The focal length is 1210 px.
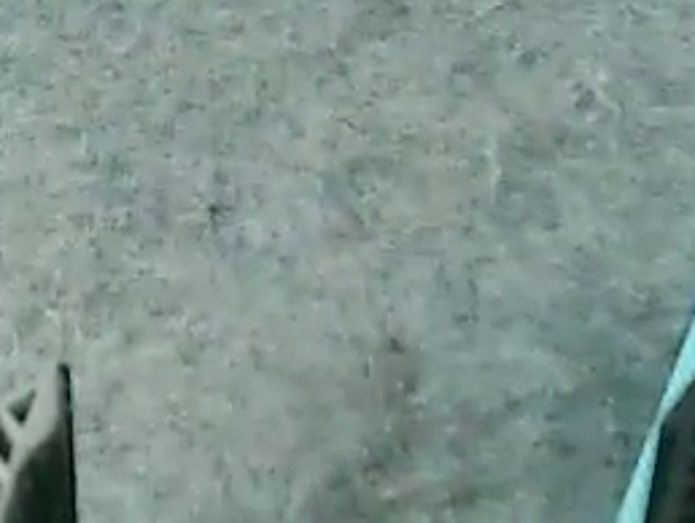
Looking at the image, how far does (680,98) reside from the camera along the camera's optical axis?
246 mm

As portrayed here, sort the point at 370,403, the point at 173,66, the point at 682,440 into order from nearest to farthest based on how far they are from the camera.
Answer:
the point at 682,440 < the point at 370,403 < the point at 173,66

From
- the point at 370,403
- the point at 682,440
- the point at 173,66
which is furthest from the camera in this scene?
the point at 173,66

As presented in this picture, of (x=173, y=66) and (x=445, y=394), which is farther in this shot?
(x=173, y=66)

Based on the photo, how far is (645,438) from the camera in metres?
0.213

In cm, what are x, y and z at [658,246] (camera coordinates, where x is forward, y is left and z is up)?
(23.0, -5.6, 0.3)

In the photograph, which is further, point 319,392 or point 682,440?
point 319,392

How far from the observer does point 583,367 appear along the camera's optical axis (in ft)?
0.719

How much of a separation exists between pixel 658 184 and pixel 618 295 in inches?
0.99

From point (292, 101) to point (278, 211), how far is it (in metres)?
0.027

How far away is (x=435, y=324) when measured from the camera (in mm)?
224

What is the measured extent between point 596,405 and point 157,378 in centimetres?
7.7

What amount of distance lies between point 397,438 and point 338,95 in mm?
74

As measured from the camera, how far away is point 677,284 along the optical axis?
0.226 meters

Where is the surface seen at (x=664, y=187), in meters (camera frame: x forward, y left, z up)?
(0.236, -0.059, 0.014)

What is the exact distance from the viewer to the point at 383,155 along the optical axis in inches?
9.53

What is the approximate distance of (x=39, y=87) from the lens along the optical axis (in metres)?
0.255

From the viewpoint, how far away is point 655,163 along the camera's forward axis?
239 millimetres

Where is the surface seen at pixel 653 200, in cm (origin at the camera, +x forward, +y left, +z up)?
(23.5, -5.6, 1.1)

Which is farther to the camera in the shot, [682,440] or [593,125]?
[593,125]

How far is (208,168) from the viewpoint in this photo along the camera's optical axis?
0.243 metres

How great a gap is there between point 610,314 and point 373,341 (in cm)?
4.2

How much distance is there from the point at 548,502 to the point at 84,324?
89mm
